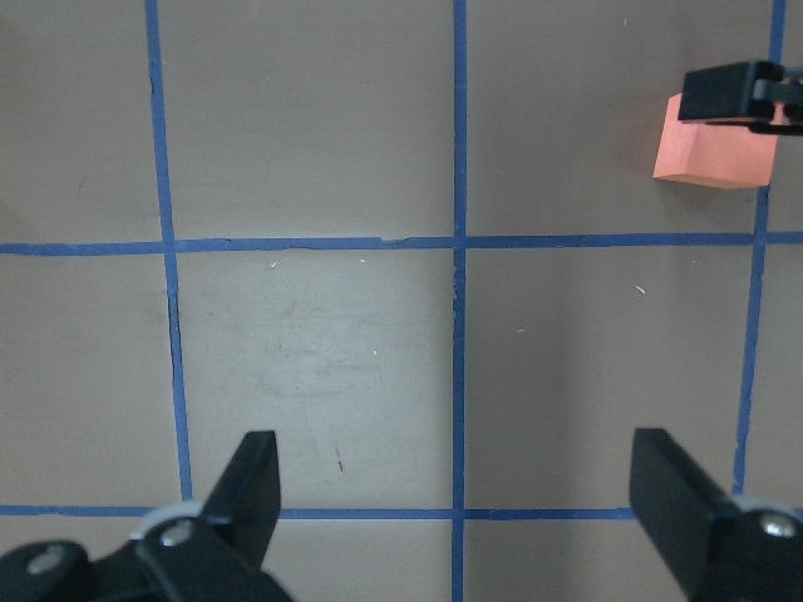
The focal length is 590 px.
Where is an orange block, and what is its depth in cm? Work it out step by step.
Location: (707, 156)
Opposite edges: (663, 135), (773, 158)
Size in the image = √((773 - 663)² + (158 - 135)²) = 112 px
Actual size ≈ 7.9 cm
Depth = focal length · actual size / size in the image = 590 · 7.9 / 112 = 41.6 cm
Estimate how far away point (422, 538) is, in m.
0.52
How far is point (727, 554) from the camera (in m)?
0.09
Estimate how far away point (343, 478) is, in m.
0.52
